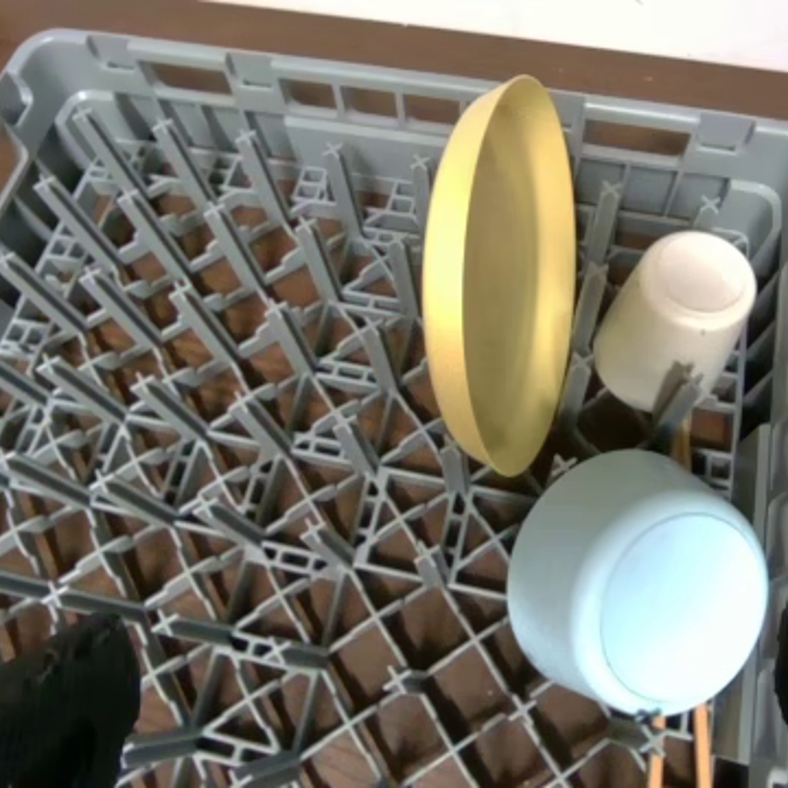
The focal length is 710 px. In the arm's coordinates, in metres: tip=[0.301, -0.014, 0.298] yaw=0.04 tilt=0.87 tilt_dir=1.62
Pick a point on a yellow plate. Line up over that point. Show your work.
Yellow plate: pixel (497, 244)
Where the gripper would land: (454, 693)
Error right in the image ~ 0.023 m
Error up in the image ~ 0.215 m
Image right, in the arm's axes = (cos(yaw), sin(yaw)) = (cos(0.04), sin(0.04)) = (0.999, 0.040)
Image up, in the arm's axes = (-sin(yaw), cos(yaw)) = (-0.040, 0.999)
Move = error right * image right + error up * image up = 0.023 * (0.999, 0.040) + 0.215 * (-0.040, 0.999) = (0.014, 0.216) m
Goal = tip + move = (0.301, -0.014) + (0.014, 0.216) = (0.315, 0.202) m
Distance to move = sqrt(0.014**2 + 0.216**2) = 0.216 m
Lined up already (within 0.02 m)? 0.216 >= 0.02, so no
